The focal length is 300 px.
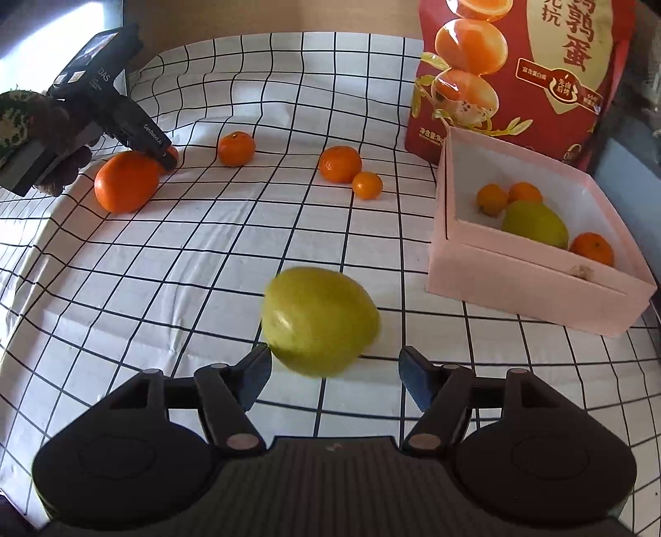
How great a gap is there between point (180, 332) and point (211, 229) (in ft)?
0.371

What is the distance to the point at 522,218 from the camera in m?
0.217

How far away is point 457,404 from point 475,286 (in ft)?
0.503

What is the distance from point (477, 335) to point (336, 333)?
0.125 meters

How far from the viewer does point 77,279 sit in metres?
0.225

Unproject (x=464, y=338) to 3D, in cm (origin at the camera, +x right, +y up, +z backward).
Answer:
(9.1, -4.3, -19.6)

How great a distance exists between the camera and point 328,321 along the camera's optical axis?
124 millimetres

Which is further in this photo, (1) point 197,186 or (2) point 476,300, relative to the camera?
(1) point 197,186

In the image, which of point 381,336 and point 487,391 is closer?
point 487,391

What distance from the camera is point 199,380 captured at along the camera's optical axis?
0.081m

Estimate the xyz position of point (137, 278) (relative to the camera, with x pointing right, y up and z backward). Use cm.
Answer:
(-16.8, -0.1, -22.8)

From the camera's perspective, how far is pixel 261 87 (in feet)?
1.157

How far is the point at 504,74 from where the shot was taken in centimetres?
24.6

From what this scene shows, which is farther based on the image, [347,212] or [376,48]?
[376,48]

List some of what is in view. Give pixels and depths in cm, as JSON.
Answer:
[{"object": "red bag", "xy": [517, 70], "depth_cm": 23.6}, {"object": "pink box", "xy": [517, 269], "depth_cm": 18.1}, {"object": "checked cloth", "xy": [165, 269], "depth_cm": 23.6}, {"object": "big orange", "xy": [126, 180], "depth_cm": 25.9}, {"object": "green lemon", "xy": [535, 225], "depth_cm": 20.7}]

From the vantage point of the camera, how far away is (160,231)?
27.1cm

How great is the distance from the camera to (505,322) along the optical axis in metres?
0.205

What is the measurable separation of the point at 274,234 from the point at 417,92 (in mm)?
264
